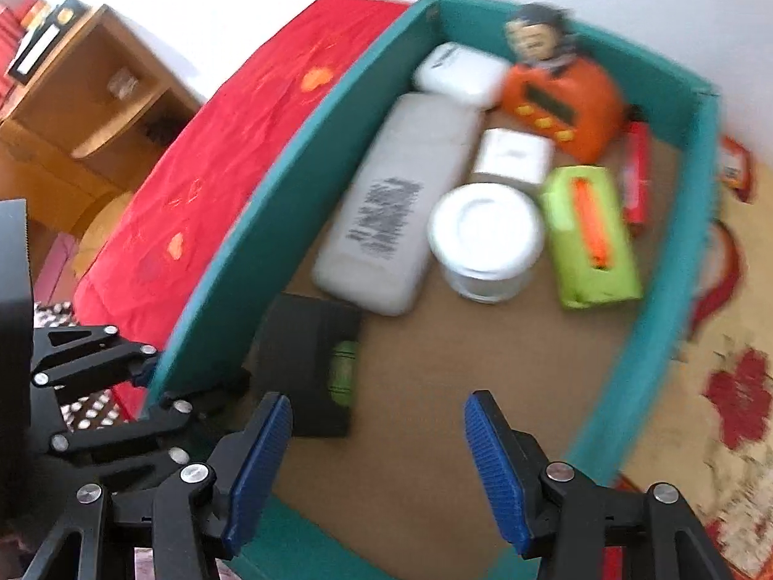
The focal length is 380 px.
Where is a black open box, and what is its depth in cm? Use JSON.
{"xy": [312, 362], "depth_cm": 16.0}
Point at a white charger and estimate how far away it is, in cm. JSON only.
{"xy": [512, 155], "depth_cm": 17.4}
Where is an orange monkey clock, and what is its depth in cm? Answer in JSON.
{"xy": [562, 94], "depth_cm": 15.4}
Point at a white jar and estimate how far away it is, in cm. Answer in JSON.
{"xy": [488, 236], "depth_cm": 14.1}
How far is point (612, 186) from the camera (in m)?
0.161
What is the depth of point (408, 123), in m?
0.199
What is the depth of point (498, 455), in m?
0.085
